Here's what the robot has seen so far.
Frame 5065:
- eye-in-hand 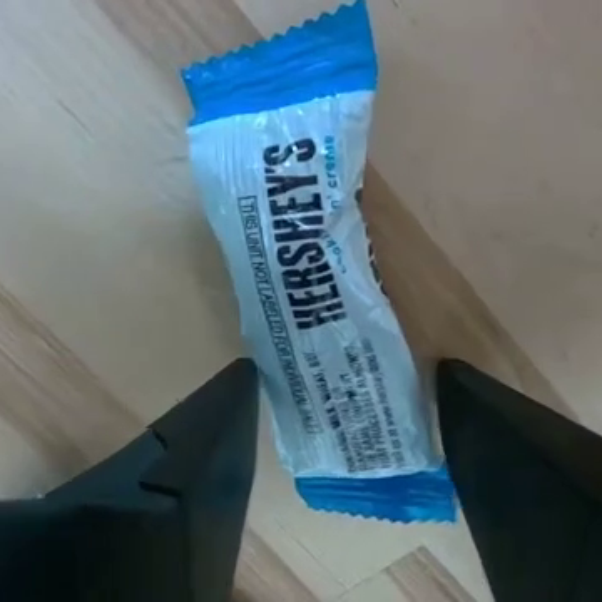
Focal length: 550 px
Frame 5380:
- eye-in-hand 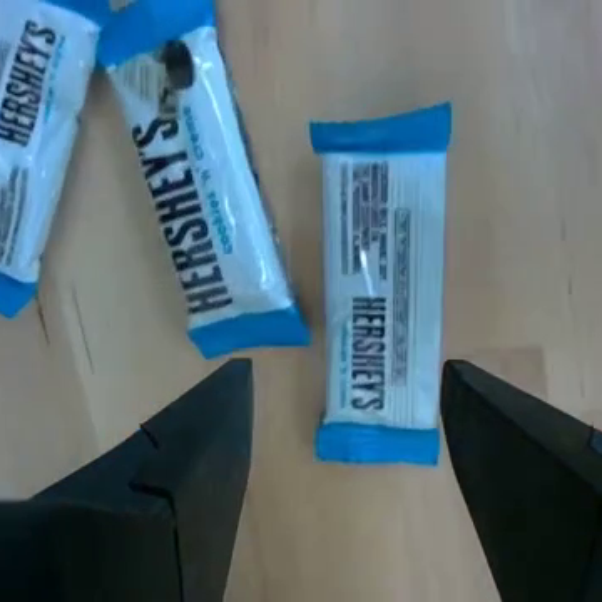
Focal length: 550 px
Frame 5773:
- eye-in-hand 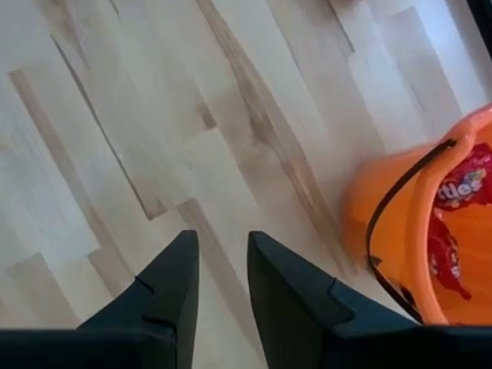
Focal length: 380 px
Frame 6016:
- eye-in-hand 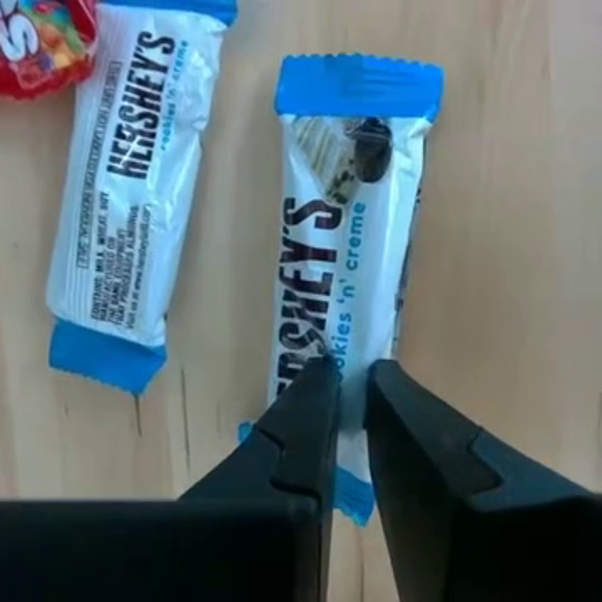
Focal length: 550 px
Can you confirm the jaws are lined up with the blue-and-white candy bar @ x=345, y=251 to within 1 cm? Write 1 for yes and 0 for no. 0
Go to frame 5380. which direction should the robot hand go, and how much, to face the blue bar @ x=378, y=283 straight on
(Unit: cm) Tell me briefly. 0.6 cm right and 1.1 cm up, then it's aligned.
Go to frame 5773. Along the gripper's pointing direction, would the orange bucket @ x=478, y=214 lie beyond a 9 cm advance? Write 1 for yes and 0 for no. 1
